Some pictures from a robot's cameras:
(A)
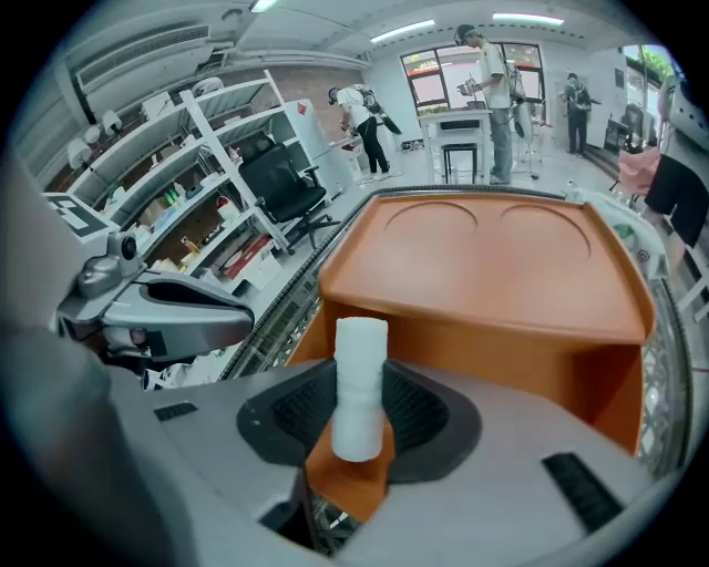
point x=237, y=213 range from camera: 1.43 meters
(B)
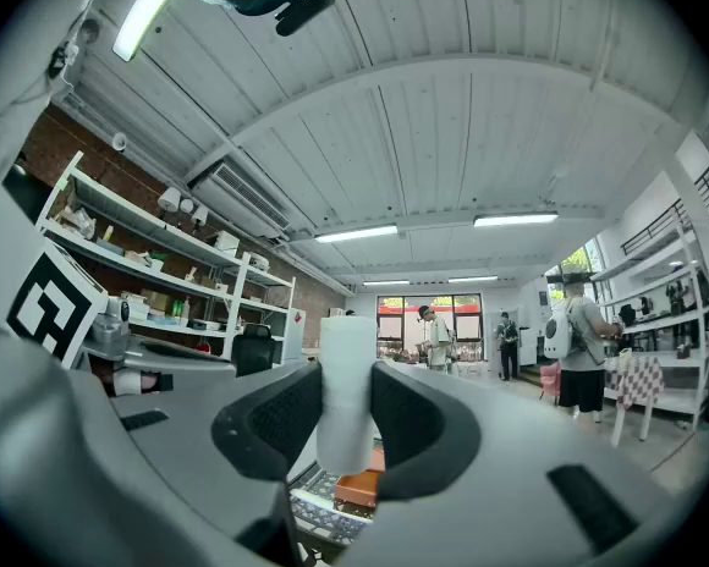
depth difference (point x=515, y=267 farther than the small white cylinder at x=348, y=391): 3.36 meters
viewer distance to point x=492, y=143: 1.26 meters
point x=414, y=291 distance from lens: 5.82 meters
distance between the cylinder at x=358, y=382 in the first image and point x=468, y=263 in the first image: 0.11 meters
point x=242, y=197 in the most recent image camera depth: 1.86 meters
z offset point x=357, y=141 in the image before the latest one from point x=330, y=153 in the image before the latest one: 0.45 meters
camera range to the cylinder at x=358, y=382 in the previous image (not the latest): 0.09 meters
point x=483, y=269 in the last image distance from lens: 3.75 meters
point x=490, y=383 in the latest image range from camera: 3.46 meters
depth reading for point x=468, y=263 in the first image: 0.10 meters
